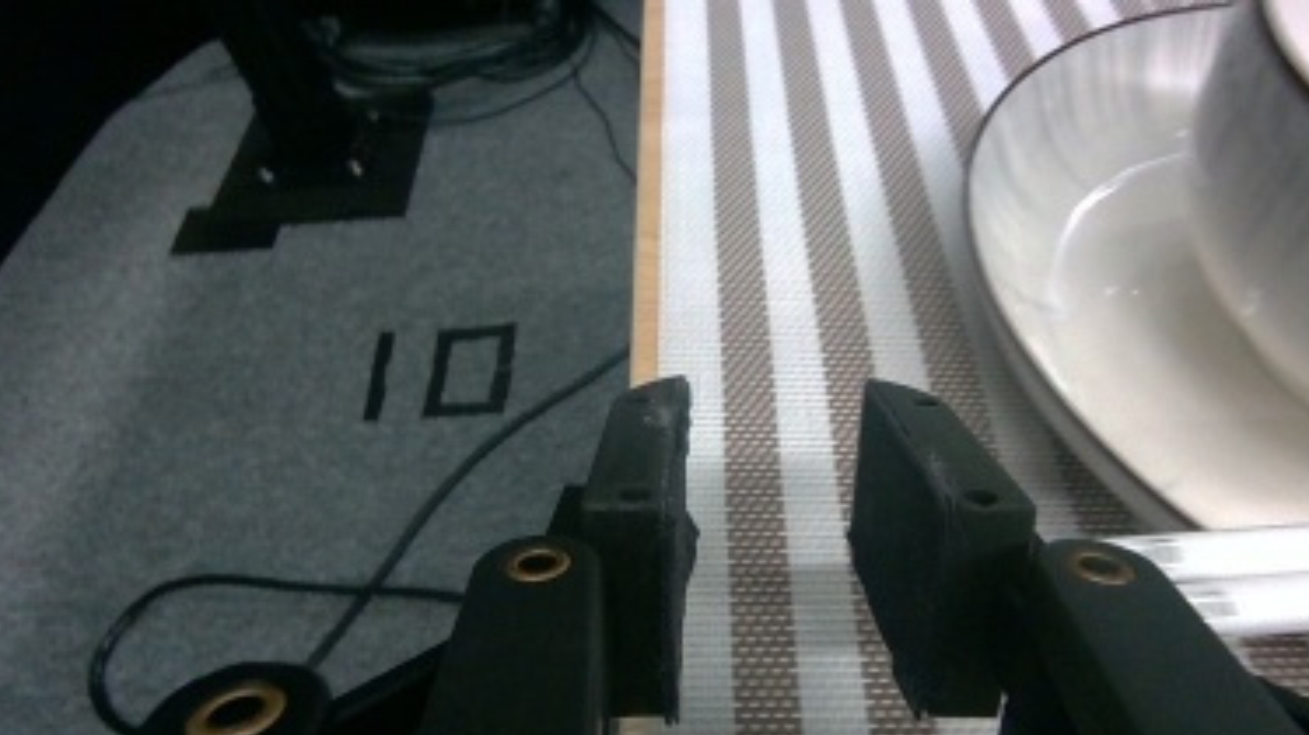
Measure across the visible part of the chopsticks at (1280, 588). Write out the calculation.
True size: about 1.2 cm
Edges: (1277, 530), (1283, 632)
Apparent size = sqrt((1283 - 1277)^2 + (632 - 530)^2) = 102 px
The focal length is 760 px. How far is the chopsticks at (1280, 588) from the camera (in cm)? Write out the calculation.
Distance from the camera = focal length * true size / apparent size = 760 * 1.2 / 102 = 8.9 cm
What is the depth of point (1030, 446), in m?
0.158
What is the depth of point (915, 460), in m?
0.084
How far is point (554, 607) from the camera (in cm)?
6.7
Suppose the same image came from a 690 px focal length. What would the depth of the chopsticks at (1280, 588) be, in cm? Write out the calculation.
Distance from the camera = focal length * true size / apparent size = 690 * 1.2 / 102 = 8.1 cm
